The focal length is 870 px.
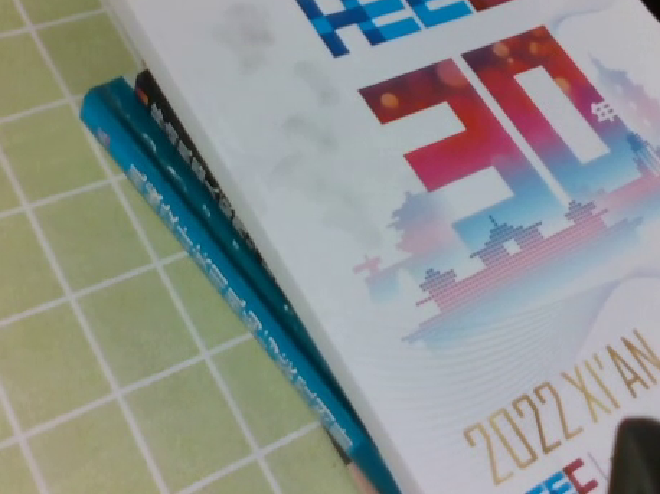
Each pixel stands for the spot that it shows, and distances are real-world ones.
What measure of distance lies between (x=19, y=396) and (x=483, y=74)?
0.758 ft

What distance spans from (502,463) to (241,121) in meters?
0.146

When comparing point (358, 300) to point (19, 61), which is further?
point (19, 61)

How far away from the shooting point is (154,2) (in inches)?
12.80

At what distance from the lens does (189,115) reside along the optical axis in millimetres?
312

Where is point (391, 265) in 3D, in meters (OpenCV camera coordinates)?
(0.021, 0.006, 0.297)

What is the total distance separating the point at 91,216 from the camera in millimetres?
404

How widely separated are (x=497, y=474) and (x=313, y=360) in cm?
9.5

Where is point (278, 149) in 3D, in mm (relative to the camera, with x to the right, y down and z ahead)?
(-18, -35, 310)

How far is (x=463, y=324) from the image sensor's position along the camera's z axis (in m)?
0.292

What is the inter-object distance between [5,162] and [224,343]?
0.137m

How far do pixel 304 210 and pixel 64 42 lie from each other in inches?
8.75

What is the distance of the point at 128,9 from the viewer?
32.2 cm

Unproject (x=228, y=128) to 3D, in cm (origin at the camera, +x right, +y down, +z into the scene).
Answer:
(-3.6, -4.2, 30.9)

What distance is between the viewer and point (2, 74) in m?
0.436

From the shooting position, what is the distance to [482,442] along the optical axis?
272mm

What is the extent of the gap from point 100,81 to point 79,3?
2.19 inches

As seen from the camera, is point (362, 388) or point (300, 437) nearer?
point (362, 388)

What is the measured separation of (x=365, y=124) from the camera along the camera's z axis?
12.79 inches

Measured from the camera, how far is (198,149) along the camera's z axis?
0.315 m
